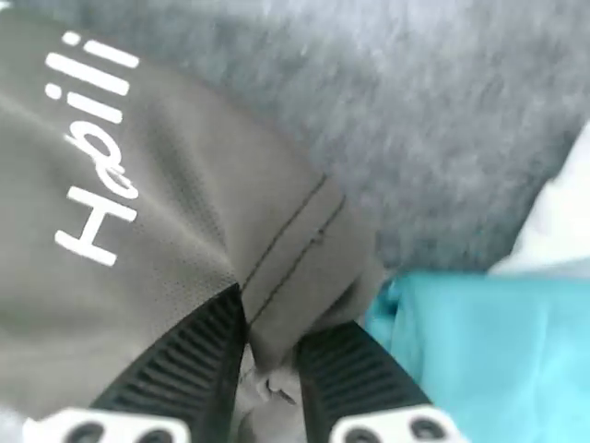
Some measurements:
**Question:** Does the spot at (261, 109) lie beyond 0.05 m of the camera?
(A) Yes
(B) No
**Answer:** A

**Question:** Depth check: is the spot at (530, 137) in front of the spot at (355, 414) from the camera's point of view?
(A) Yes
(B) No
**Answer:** B

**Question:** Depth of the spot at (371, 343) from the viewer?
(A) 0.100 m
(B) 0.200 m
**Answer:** A

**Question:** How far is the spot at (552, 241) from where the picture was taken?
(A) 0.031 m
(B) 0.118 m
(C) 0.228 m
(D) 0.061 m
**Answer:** B

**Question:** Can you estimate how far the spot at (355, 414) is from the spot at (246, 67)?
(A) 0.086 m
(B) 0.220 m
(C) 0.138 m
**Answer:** A

